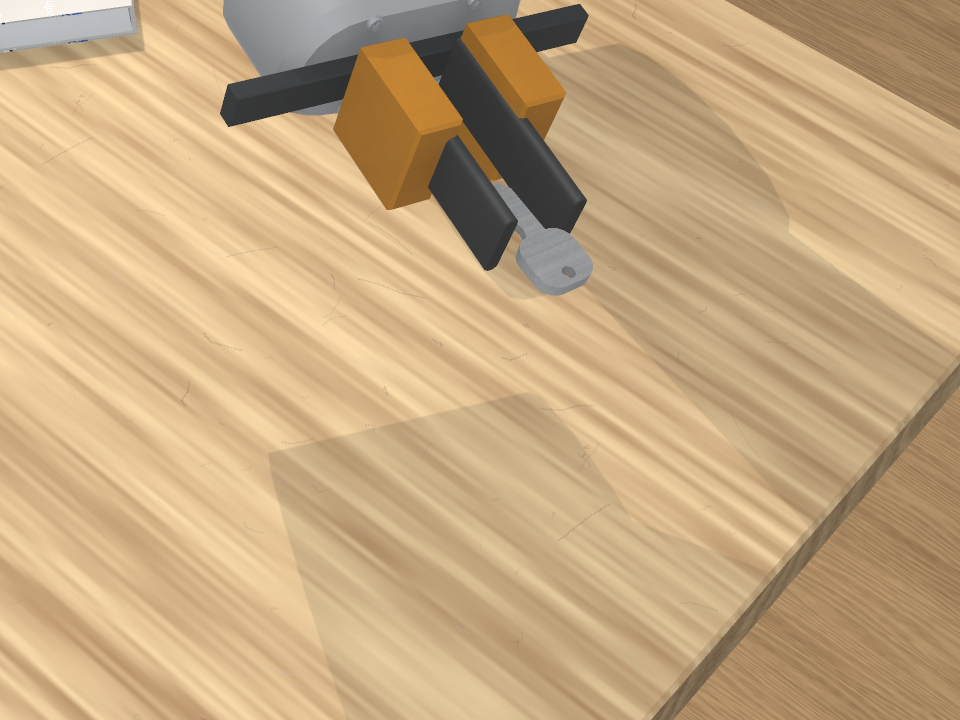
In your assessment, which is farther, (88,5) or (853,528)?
(853,528)

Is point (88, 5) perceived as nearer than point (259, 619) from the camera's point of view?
No

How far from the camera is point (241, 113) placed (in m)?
0.481

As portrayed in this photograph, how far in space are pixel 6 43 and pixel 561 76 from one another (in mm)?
236

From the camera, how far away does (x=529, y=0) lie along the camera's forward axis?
77.7cm

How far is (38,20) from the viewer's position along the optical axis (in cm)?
74.9

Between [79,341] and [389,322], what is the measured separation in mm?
116

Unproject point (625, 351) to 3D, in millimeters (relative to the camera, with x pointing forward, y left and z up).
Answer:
(664, -54, 3)

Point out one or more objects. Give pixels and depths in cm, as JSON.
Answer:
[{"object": "key", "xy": [546, 251], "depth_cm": 48.1}]

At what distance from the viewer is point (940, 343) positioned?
2.189ft

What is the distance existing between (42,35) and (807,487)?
1.229 feet

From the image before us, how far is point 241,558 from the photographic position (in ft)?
2.006

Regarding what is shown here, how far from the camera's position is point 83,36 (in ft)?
2.496

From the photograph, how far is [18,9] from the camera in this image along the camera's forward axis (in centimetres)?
74.9

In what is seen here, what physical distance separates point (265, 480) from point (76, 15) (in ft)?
0.795

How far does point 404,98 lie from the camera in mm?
478

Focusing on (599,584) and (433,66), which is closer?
(433,66)

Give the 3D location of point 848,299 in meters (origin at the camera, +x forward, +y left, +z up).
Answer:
(0.679, -0.141, 0.023)
